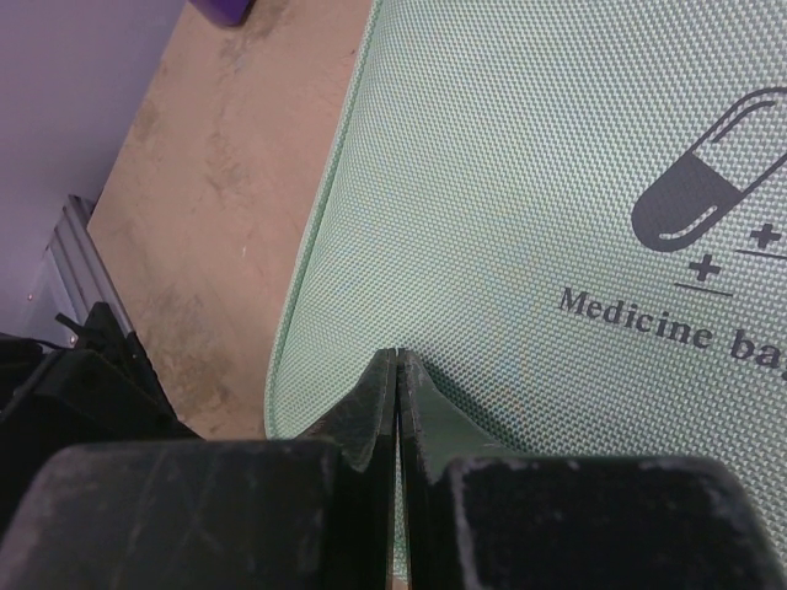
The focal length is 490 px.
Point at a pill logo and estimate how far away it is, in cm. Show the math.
Pixel: (742, 150)
Edge pixels: (694, 145), (744, 197)
Apparent span = √((744 − 694)² + (197 − 145)²) = 72 px
Real span ≈ 1.5 cm
Depth = focal length × real span ÷ apparent span = 490 × 1.5 ÷ 72 = 10.2 cm
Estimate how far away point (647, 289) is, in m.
0.10
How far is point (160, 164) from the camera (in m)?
0.46
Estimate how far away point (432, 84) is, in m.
0.15
